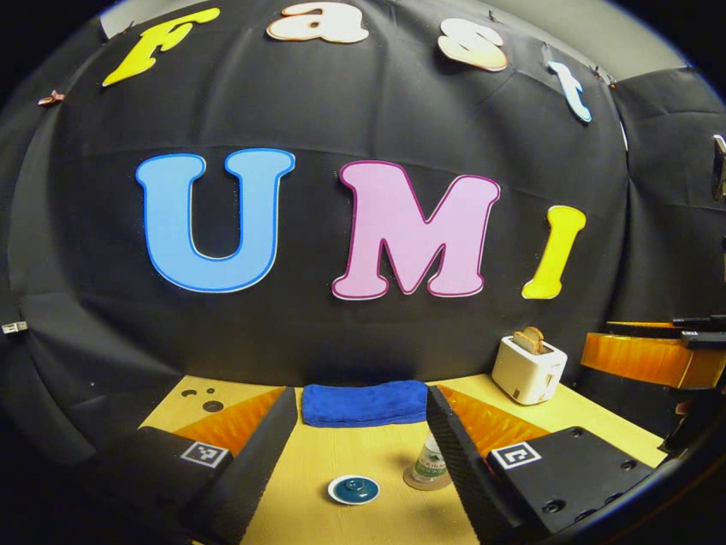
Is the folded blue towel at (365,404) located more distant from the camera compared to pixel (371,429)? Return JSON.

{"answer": true}

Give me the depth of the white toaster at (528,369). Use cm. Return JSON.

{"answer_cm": 56.2}

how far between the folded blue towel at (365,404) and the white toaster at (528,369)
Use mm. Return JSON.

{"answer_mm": 425}

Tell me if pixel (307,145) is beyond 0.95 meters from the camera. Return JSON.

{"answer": false}

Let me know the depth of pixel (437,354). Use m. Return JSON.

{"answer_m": 0.686}

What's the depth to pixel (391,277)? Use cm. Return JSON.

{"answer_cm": 57.4}

